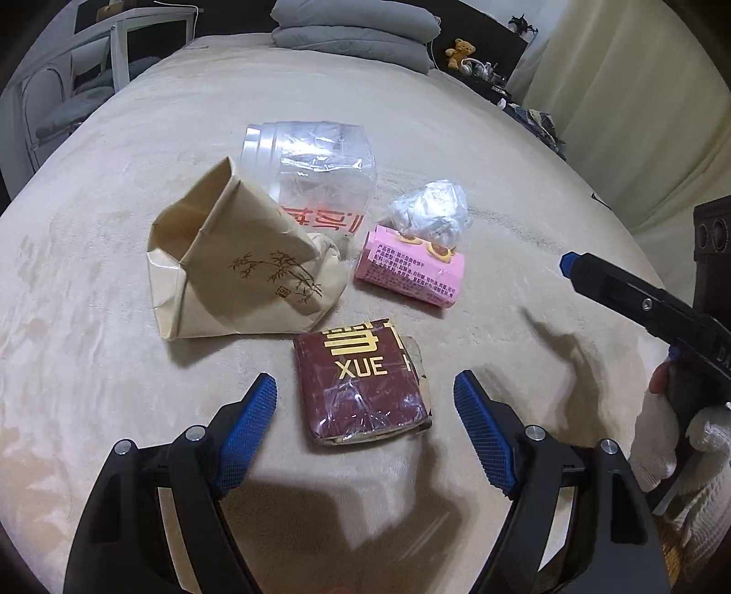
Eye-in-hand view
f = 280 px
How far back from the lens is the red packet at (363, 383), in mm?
113 millimeters.
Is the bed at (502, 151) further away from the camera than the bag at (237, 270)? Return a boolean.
True
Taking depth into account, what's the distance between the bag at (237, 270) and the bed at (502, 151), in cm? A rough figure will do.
52 centimeters.
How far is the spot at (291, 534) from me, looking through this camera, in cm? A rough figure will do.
9 centimeters.
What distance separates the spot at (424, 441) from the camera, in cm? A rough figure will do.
13 centimeters.
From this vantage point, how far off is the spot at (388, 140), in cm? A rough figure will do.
29 centimeters.
